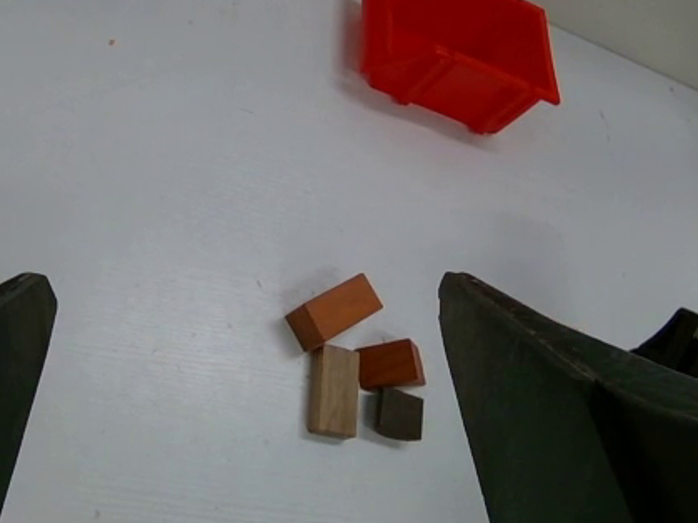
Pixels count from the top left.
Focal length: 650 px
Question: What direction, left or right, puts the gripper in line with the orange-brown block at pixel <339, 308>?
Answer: right

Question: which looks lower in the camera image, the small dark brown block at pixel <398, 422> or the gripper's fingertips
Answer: the small dark brown block at pixel <398, 422>

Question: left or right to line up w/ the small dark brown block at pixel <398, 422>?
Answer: right

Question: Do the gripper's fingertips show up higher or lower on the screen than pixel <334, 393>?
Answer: higher

